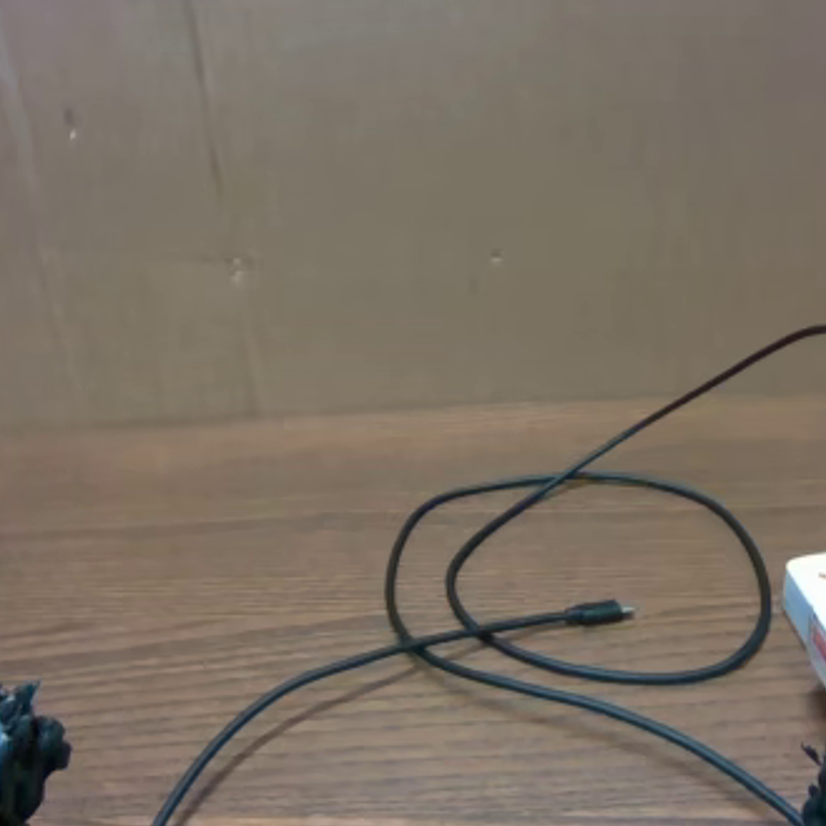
Query: In standard image coordinates, is the x value of the connector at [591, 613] less than half the image width?
Result: no
Query: Which way should the gripper drift, right or left, to bump into the connector?
Result: right
